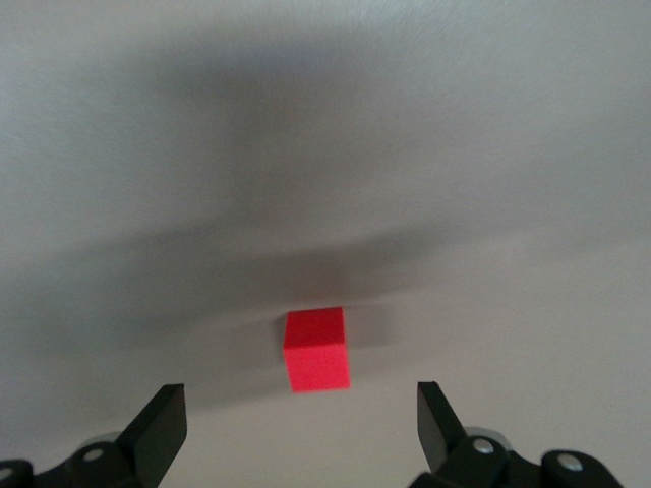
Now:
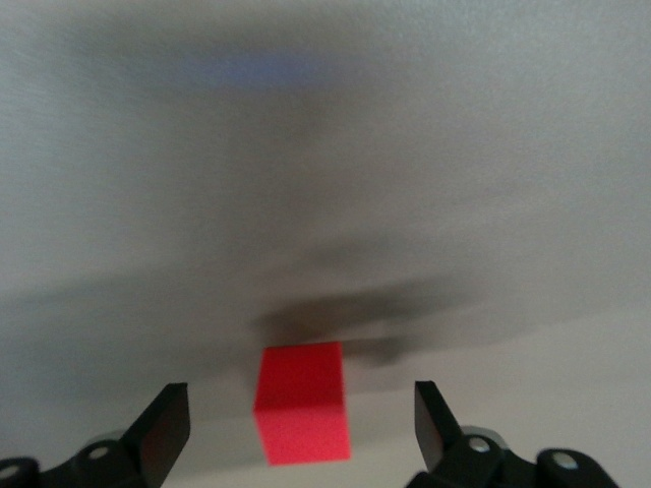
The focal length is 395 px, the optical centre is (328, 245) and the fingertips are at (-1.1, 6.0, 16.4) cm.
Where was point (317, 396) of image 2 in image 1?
[326, 338]
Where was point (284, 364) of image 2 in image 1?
[302, 321]
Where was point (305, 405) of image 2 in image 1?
[318, 344]
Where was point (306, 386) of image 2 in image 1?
[319, 333]
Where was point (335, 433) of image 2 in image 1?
[339, 363]
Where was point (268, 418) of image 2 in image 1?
[292, 354]
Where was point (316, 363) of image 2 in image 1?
[326, 320]
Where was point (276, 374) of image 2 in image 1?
[297, 326]
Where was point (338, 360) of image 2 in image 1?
[341, 316]
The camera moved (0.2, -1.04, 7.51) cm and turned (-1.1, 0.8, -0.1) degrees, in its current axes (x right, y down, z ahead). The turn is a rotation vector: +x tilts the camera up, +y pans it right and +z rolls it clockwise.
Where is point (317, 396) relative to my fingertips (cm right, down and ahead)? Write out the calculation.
Same point in image 1: (326, 338)
Lens distortion: small
With the camera's turn undone = (326, 338) rotated by (1.1, -0.8, 0.1) degrees = (320, 330)
Disparity in y = 330 - 396 = -66 px
Pixels from centre = 330 - 245 = 85 px
Depth = (focal length × move down - pixels from centre × move ahead) / disparity = (395 × (-1.04) - 85 × 7.51) / (-66) = (-410.8 - 638.35) / (-66) = -1049.15 / (-66) = 15.9 cm
Right of the camera = (x - centre x) × depth / focal length = (317 - 328) × 15.9 / 395 = -0.4 cm
Down from the camera = (y - centre y) × depth / focal length = (396 - 245) × 15.9 / 395 = 6.1 cm
Offset = (right, down, depth) - fingertips = (-0.4, 6.1, 15.9) - (-1.1, 6.0, 16.4) = (0.7, 0.1, -0.5) cm
Is that point where the fingertips would close? yes
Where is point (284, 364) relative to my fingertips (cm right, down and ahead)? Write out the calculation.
Same point in image 1: (302, 321)
Lens distortion: small
With the camera's turn undone = (302, 321) rotated by (1.1, -0.8, 0.1) degrees = (296, 313)
Disparity in y = 313 - 364 = -51 px
Pixels from centre = 313 - 245 = 68 px
Depth = (focal length × move down - pixels from centre × move ahead) / disparity = (395 × (-1.04) - 68 × 7.51) / (-51) = (-410.8 - 510.68) / (-51) = -921.48 / (-51) = 18.1 cm
Right of the camera = (x - centre x) × depth / focal length = (284 - 328) × 18.1 / 395 = -2.0 cm
Down from the camera = (y - centre y) × depth / focal length = (364 - 245) × 18.1 / 395 = 5.5 cm
Offset = (right, down, depth) - fingertips = (-2.0, 5.5, 18.1) - (-1.1, 6.0, 16.4) = (-0.9, -0.5, 1.7) cm
Is that point where the fingertips would close? no
